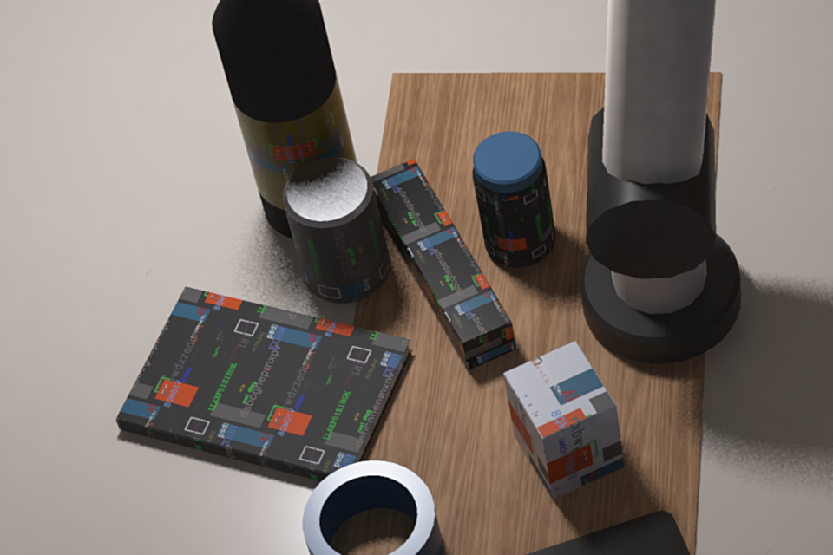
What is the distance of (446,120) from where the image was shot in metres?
2.255

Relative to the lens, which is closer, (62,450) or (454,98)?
(62,450)

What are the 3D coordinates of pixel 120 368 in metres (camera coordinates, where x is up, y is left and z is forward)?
(-0.076, 0.247, 2.139)

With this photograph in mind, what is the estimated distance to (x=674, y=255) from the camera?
196.7 centimetres

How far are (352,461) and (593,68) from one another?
45.9 centimetres

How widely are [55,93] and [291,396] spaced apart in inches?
17.17

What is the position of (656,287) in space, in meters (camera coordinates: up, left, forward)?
(-0.008, -0.189, 2.027)

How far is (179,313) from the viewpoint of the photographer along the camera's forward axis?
84.43 inches

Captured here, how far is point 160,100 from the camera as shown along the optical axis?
231.8 centimetres

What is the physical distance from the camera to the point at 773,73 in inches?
88.23

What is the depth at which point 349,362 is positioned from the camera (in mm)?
2091

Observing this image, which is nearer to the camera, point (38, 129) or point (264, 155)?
point (264, 155)

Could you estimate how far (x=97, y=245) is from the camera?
87.54 inches

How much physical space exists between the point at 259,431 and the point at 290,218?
0.571ft

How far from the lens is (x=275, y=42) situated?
200.8 centimetres

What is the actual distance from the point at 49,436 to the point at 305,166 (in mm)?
306

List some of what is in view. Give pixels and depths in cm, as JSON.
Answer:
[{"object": "jar", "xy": [514, 199], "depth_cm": 206.7}, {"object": "box", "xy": [564, 420], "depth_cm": 194.1}]
